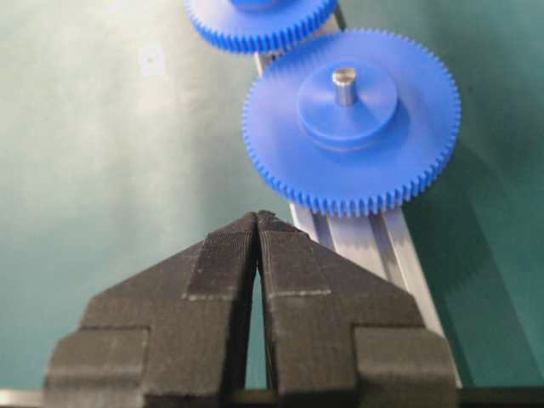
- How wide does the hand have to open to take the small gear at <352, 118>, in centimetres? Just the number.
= 11.7
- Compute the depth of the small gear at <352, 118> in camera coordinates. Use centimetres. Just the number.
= 29.0
